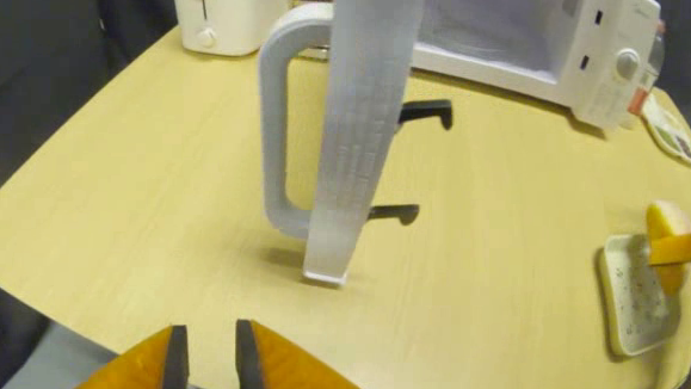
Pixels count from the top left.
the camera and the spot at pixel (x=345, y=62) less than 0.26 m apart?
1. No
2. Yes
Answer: 2
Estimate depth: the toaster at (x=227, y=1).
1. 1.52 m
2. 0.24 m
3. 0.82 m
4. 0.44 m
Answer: 4
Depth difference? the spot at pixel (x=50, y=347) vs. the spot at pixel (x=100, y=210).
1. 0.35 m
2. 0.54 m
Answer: 2
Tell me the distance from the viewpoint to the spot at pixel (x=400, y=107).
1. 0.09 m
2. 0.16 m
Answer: 2
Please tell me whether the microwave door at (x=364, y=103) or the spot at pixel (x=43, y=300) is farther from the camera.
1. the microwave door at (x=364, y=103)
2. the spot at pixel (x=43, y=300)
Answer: 2
